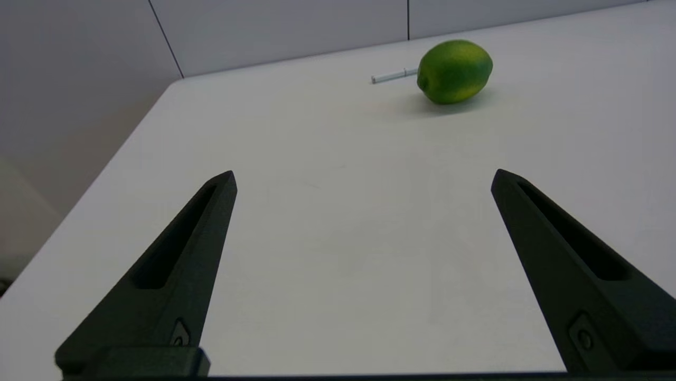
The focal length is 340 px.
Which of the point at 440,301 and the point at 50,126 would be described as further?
the point at 50,126

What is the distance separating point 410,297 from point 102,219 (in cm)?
29.7

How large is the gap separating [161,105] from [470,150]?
458mm

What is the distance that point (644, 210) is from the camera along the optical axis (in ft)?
0.796

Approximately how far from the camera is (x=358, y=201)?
0.293 meters

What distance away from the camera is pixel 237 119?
446 millimetres

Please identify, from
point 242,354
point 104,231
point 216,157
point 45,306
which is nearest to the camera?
point 242,354

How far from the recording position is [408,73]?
47.2 cm

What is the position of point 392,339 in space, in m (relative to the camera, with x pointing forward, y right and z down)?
(0.198, 0.029, 0.084)

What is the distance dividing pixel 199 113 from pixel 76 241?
23.5 cm

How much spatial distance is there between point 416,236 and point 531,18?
53.1 centimetres

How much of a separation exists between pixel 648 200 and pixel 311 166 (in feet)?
0.902

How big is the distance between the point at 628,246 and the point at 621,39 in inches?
15.64

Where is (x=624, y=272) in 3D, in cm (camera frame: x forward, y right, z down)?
(7.6, 6.3, 1.7)

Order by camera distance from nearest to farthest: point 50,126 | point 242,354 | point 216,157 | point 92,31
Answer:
point 242,354 → point 216,157 → point 92,31 → point 50,126

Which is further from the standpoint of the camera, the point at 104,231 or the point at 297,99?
the point at 297,99

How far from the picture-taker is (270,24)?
55.2 centimetres

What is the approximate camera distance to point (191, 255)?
0.081 meters

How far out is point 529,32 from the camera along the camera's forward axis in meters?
0.533

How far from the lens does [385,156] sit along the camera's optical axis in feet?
1.101

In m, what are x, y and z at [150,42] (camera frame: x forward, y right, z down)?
(0.557, -0.317, -0.251)

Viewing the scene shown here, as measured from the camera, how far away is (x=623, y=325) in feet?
0.212

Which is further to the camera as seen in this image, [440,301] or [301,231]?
[301,231]
